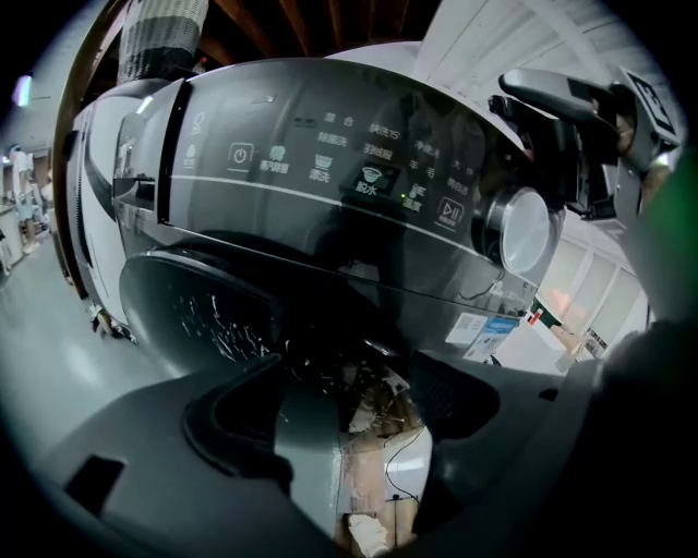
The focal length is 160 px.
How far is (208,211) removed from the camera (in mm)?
97

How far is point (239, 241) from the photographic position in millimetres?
106

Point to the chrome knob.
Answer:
[522,232]

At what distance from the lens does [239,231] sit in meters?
0.102

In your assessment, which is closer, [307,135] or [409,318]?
[307,135]

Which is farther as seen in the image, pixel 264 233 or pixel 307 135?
pixel 264 233

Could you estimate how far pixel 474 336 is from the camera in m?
0.136

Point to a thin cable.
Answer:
(386, 472)

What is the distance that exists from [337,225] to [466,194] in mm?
88

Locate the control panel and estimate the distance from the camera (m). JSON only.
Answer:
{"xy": [328, 176], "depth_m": 0.088}

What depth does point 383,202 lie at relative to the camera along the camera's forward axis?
9.3 centimetres

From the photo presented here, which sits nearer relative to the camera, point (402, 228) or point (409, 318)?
point (402, 228)

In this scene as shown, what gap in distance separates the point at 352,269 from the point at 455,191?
0.086 metres

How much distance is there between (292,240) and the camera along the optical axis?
10.4cm

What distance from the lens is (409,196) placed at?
0.091 metres

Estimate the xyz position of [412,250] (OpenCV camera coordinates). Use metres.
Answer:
(0.043, -0.017, 0.104)

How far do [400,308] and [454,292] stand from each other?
0.149 ft

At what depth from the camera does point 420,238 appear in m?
0.101

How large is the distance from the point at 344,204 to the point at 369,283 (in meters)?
0.055

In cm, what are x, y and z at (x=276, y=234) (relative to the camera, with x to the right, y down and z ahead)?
(-4.7, -2.8, 10.3)
